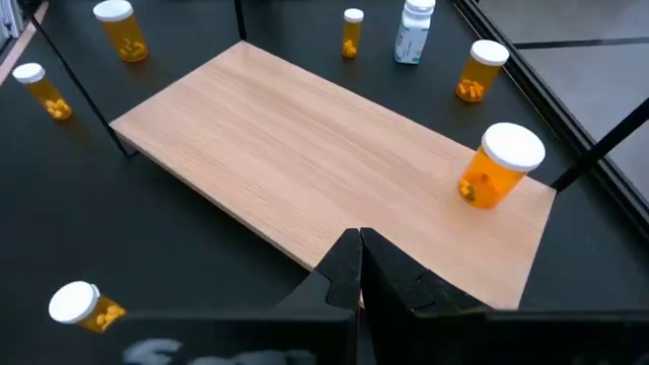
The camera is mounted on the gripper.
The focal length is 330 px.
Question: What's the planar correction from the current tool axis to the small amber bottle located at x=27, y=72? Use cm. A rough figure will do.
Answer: The in-plane displacement from the gripper axis to the small amber bottle located at x=27, y=72 amounts to 33 cm to the left and 5 cm up.

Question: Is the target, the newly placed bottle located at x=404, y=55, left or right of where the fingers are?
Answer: I'm going with right.

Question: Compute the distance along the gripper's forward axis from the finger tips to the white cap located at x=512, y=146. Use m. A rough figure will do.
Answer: Close to 0.15 m.

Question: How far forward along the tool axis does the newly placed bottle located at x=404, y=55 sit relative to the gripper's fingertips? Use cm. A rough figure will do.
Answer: 42 cm more.

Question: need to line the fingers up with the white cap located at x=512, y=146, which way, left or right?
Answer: It's right for the white cap located at x=512, y=146.

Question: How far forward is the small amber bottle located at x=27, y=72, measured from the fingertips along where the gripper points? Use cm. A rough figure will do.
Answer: Around 27 cm to go.

